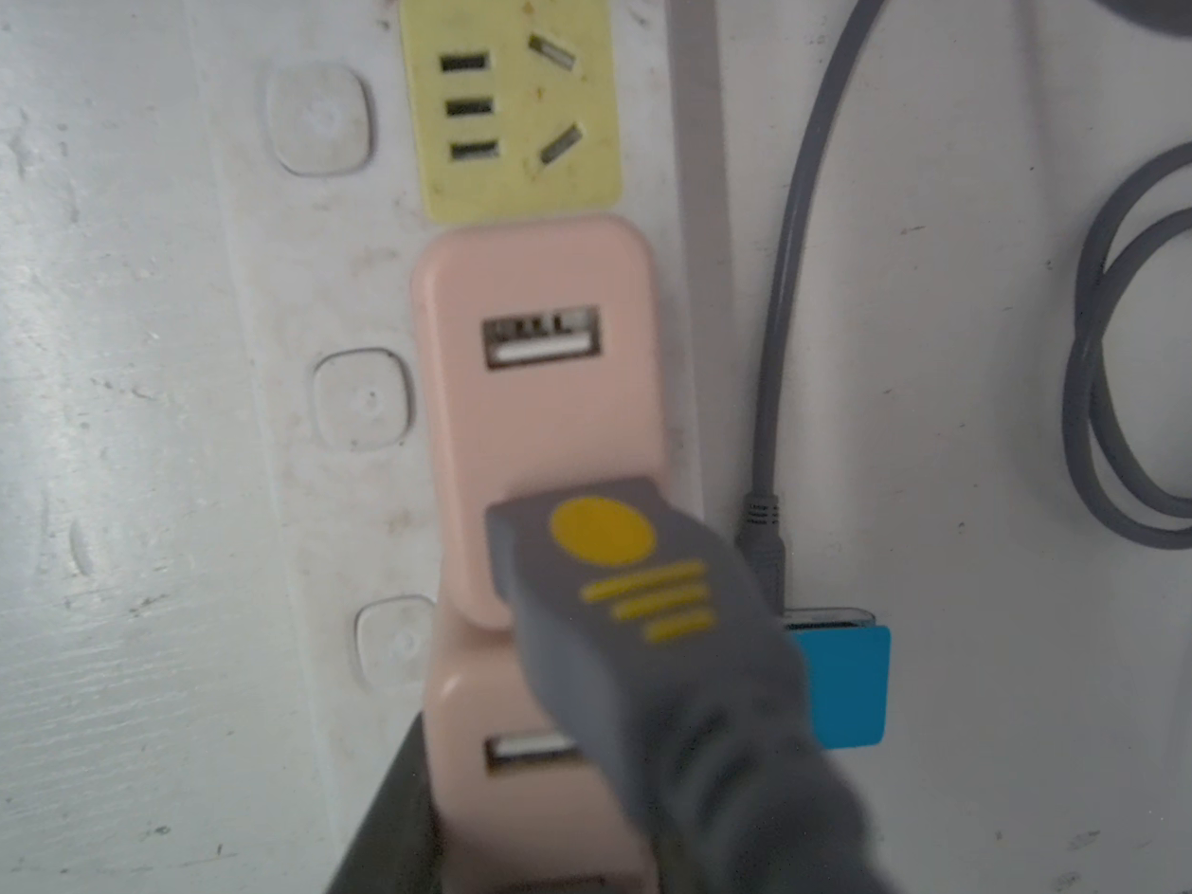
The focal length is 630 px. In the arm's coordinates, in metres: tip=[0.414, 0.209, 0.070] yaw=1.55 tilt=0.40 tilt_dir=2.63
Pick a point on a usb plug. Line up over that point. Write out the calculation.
Usb plug: pixel (626, 573)
Going straight down, the gripper lands at: (538, 745)
Offset right in the picture ≈ 0.000 m
Offset up in the picture ≈ 0.037 m
Picture right, in the arm's axes = (cos(yaw), sin(yaw)) = (cos(1.55), sin(1.55)) = (0.021, 1.000)
Picture up, in the arm's axes = (-sin(yaw), cos(yaw)) = (-1.000, 0.021)
Move = offset right * picture right + offset up * picture up = 0.000 * (0.021, 1.000) + 0.037 * (-1.000, 0.021) = (-0.037, 0.001) m
Goal = tip + move = (0.414, 0.209) + (-0.037, 0.001) = (0.377, 0.210) m
Length of the move = sqrt((-0.037)^2 + 0.001^2) = 0.037 m
Lined up before moving (within 0.02 m)? 0.037 >= 0.02, so no
